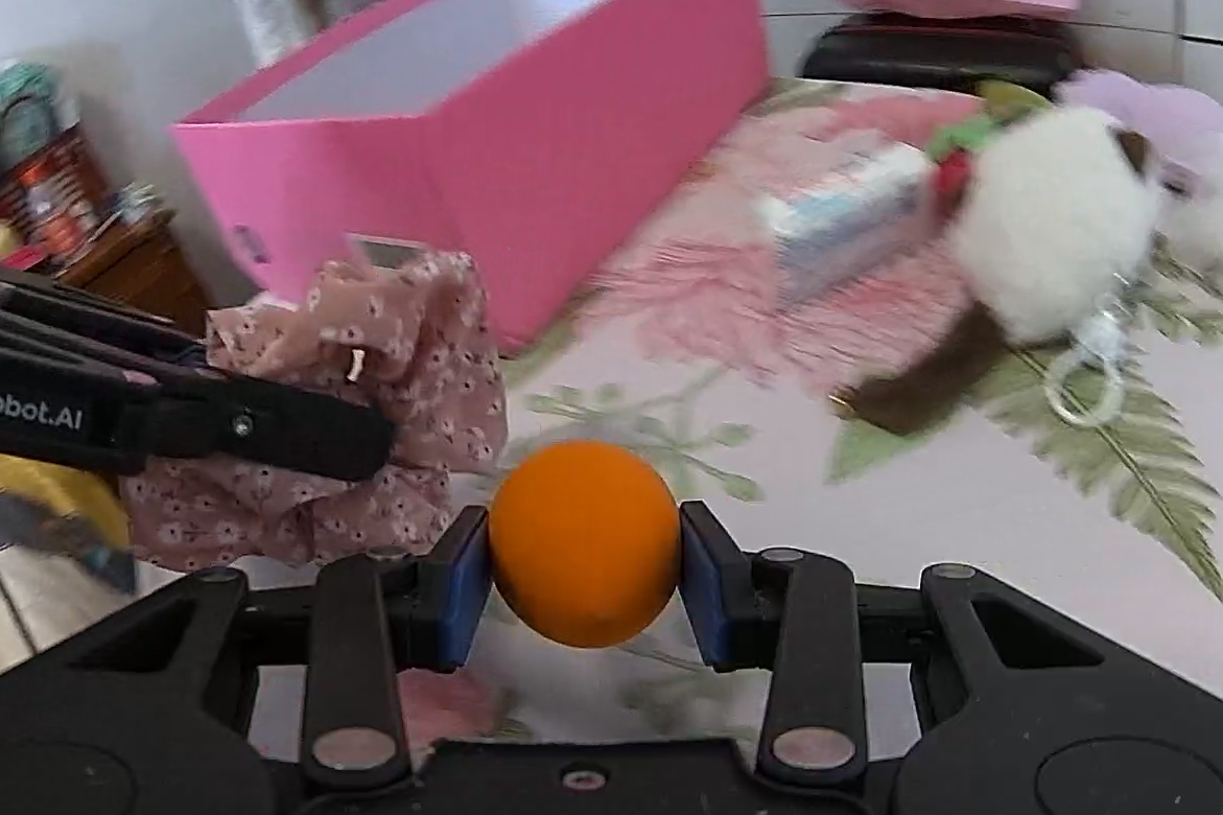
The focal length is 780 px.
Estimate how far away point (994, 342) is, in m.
0.248
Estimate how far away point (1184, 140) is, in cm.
27.3
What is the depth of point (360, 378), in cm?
17.4
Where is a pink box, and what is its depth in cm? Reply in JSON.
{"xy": [531, 96], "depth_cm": 28.8}
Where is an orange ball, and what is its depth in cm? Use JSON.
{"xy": [583, 525], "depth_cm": 12.4}
